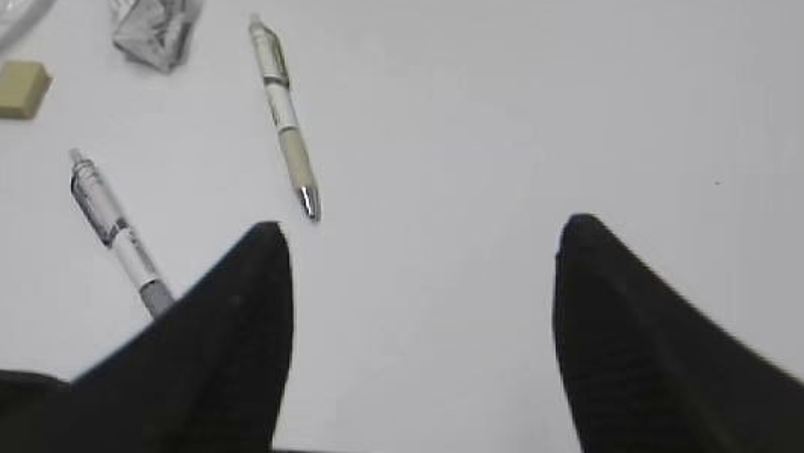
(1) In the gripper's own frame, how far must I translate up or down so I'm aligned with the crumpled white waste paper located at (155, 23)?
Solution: down 0.050 m
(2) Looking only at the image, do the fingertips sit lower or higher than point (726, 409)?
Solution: higher
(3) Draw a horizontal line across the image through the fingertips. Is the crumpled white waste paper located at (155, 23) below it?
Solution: no
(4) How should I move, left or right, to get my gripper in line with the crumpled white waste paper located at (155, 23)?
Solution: left
